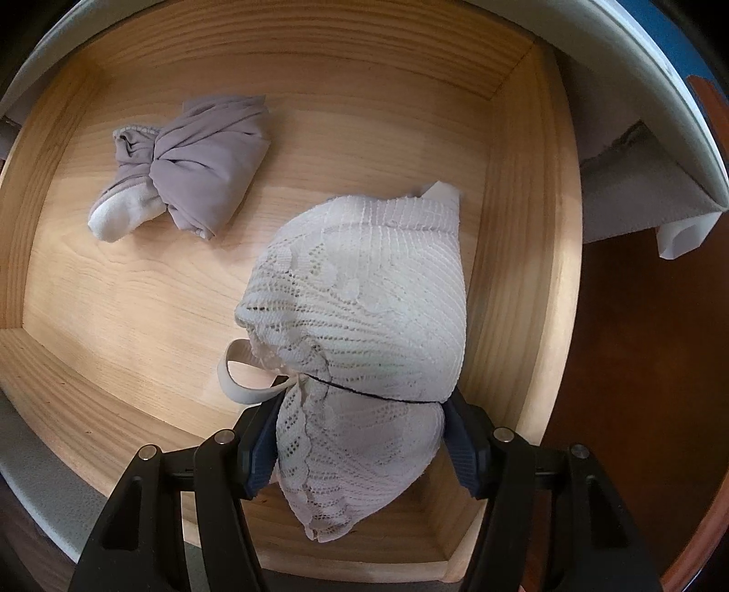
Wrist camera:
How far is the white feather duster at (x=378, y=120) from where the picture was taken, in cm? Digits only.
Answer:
not in the image
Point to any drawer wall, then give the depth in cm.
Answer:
(x=515, y=227), 11.9 centimeters
